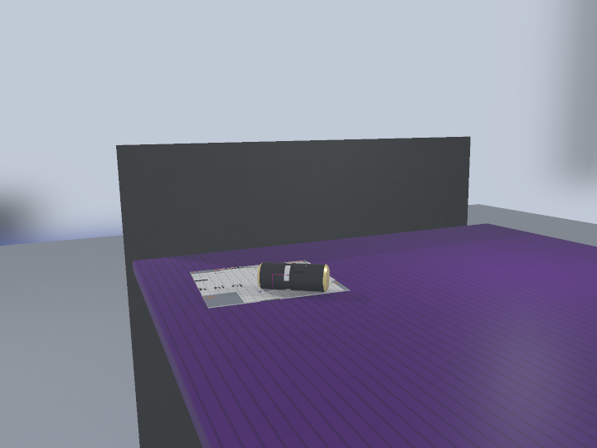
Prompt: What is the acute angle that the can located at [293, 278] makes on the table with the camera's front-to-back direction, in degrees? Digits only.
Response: 78

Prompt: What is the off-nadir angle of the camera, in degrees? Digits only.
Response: 80

